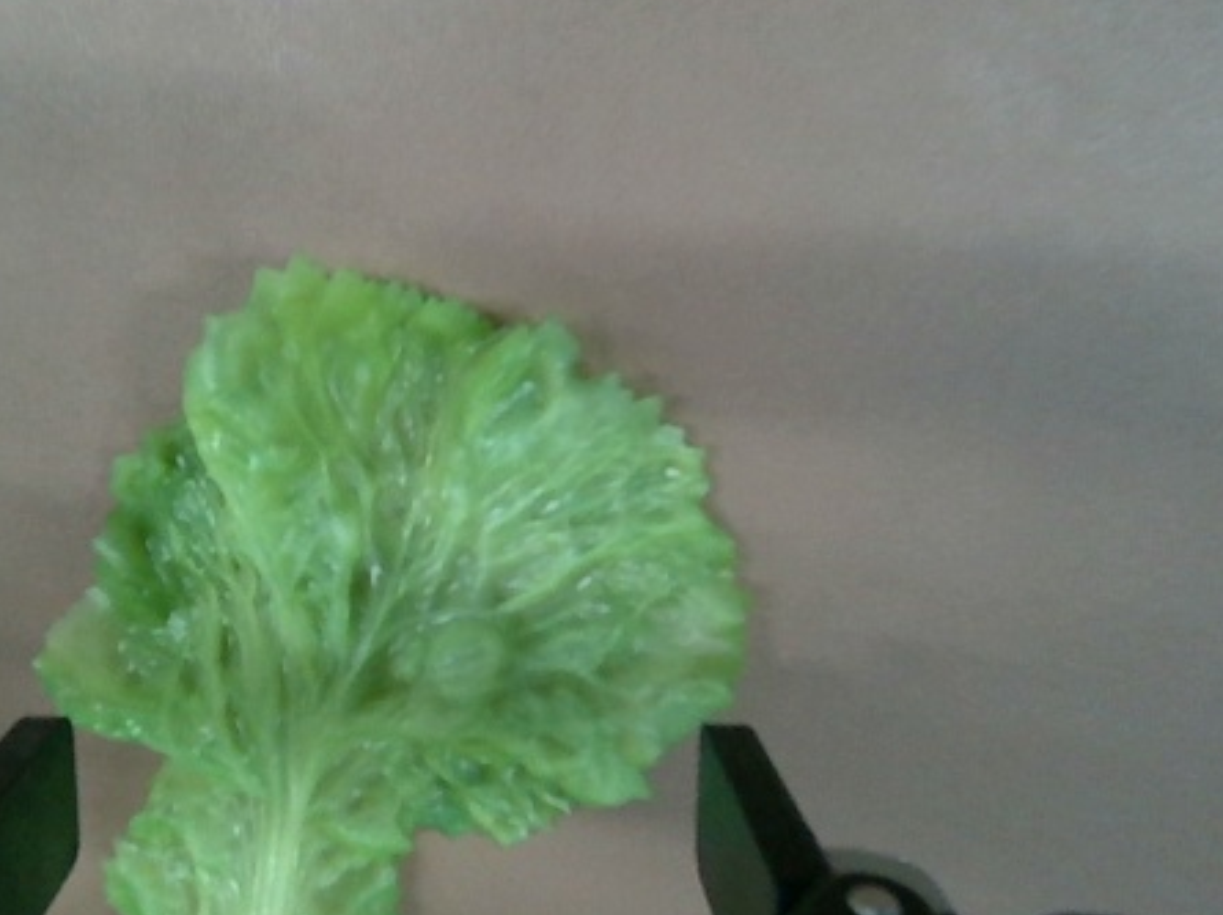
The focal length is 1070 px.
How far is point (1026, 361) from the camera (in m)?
0.186
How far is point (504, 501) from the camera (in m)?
0.186
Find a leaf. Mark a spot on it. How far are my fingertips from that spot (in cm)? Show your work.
Where the fingertips would meet: at (395, 749), depth ≈ 16.4 cm
Leaf: at (408, 575), depth ≈ 18.6 cm
Forward = object depth − fingertip depth = 18.6 − 16.4 = 2.2 cm
Right of the fingertips ≈ 0.1 cm
Down from the fingertips ≈ -2.2 cm
Straight-line distance = √(forward² + right² + down²) = √(2.2² + 0.1² + (-2.2)²) = 3.1 cm
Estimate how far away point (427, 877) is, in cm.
21.9
